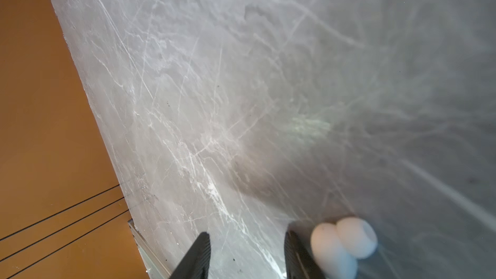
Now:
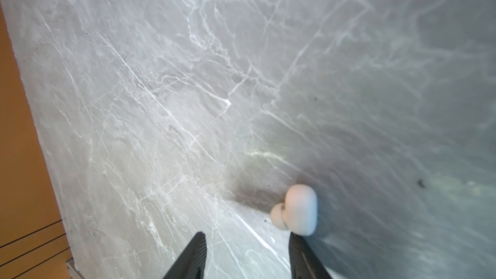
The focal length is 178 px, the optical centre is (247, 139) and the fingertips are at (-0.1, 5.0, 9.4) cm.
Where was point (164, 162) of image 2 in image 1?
[233, 86]
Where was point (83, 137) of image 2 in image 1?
[124, 86]
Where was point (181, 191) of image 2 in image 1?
[261, 131]
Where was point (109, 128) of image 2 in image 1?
[150, 59]
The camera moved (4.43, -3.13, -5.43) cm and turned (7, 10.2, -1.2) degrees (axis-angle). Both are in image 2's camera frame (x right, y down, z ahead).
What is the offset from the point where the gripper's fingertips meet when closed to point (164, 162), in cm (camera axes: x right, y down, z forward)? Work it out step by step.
In image 1: (233, 86)
Lens distortion: small
Corrected for the turn = (233, 86) rotated by (-7, -10.2, 1.2) degrees = (202, 107)
Disparity in y = 107 - 162 = -55 px
Pixels from centre = 107 - 139 = -32 px
Depth = (focal length · move down - pixels from centre · move ahead) / disparity = (178 · (-3.13) - (-32) · (-5.43)) / (-55) = (-557.14 - 173.76) / (-55) = -730.9 / (-55) = 13.3 cm
Right of the camera = (x - centre x) · depth / focal length = (164 - 247) · 13.3 / 178 = -6.2 cm
Down from the camera = (y - centre y) · depth / focal length = (162 - 139) · 13.3 / 178 = 1.7 cm
From the fingertips = (right, down, depth) - fingertips = (-6.2, 1.7, 13.3) - (-0.1, 5.0, 9.4) = (-6.1, -3.3, 3.9) cm
If I closed now, would that point be between the fingertips? no
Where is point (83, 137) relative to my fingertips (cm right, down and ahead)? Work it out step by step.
In image 1: (124, 86)
Lens distortion: small
Corrected for the turn = (124, 86) rotated by (-7, -10.2, 1.2) degrees = (76, 100)
Disparity in y = 100 - 137 = -37 px
Pixels from centre = 100 - 139 = -39 px
Depth = (focal length · move down - pixels from centre · move ahead) / disparity = (178 · (-3.13) - (-39) · (-5.43)) / (-37) = (-557.14 - 211.77) / (-37) = -768.91 / (-37) = 20.8 cm
Right of the camera = (x - centre x) · depth / focal length = (83 - 247) · 20.8 / 178 = -19.2 cm
Down from the camera = (y - centre y) · depth / focal length = (137 - 139) · 20.8 / 178 = -0.2 cm
From the fingertips = (right, down, depth) - fingertips = (-19.2, -0.2, 20.8) - (-0.1, 5.0, 9.4) = (-19.1, -5.2, 11.4) cm
If I closed now, would that point be between the fingertips? no
